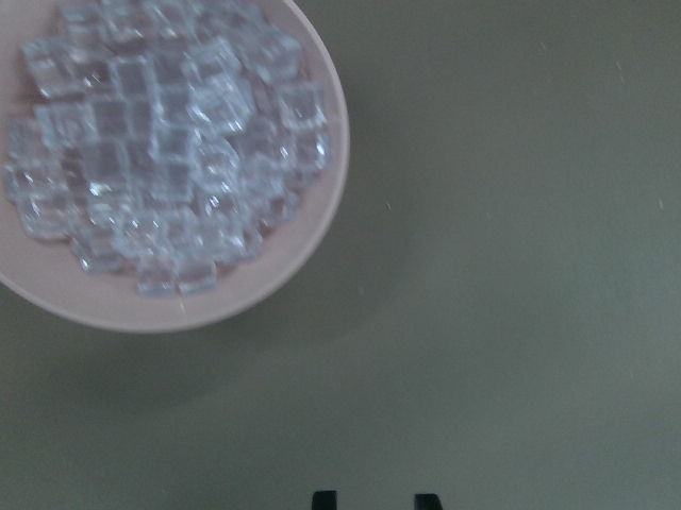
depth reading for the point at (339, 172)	252 mm.
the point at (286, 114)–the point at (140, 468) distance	287 mm.
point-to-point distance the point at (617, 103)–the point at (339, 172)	254 mm.
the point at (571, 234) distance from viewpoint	391 mm.
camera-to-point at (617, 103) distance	374 mm.
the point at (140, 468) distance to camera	375 mm.
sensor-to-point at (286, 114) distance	273 mm.
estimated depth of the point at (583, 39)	360 mm.
